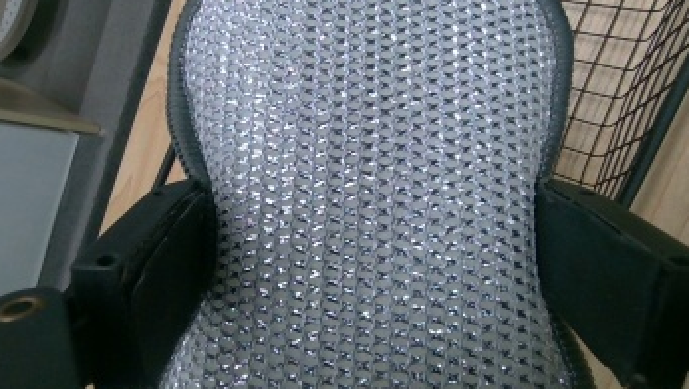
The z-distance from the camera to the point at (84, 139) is 126.3 centimeters.
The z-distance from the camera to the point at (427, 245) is 8.5 centimeters.
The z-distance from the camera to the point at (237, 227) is 8.6 centimeters.
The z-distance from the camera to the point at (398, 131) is 8.7 centimeters.
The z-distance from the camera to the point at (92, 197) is 133.8 centimeters.
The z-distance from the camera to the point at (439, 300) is 8.3 centimeters.
